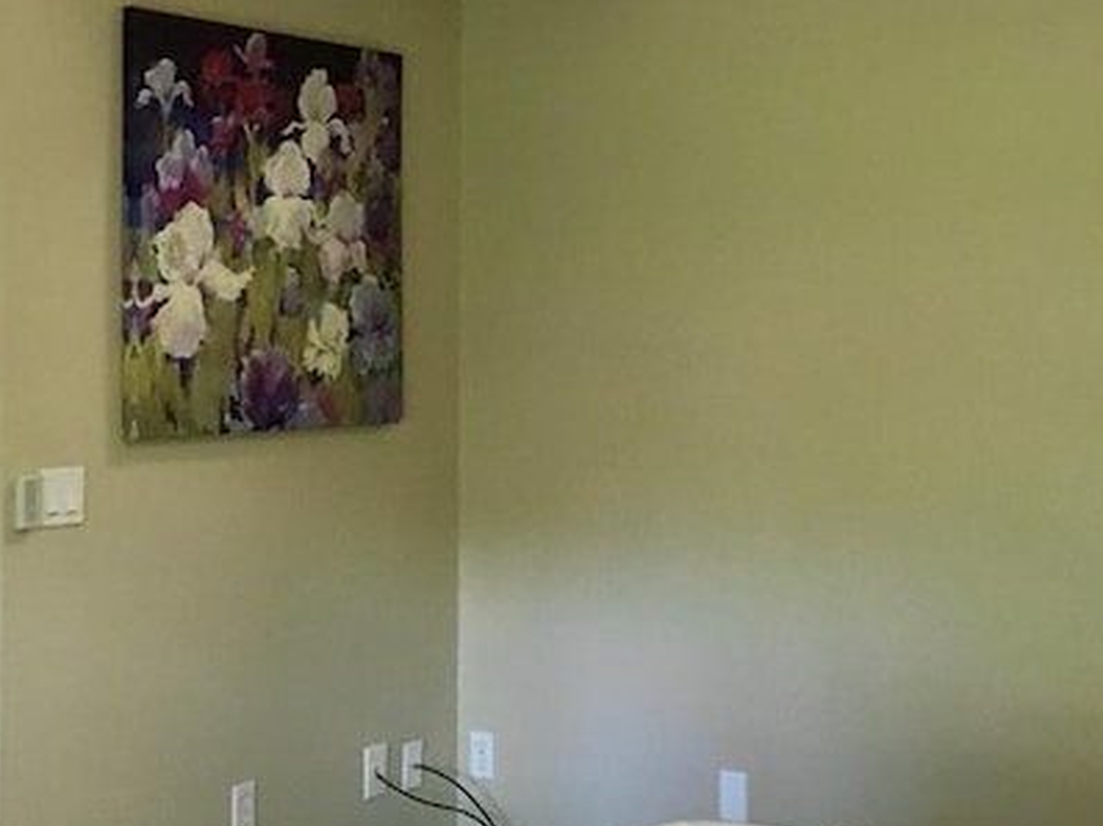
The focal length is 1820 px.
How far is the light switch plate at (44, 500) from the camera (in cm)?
357.2
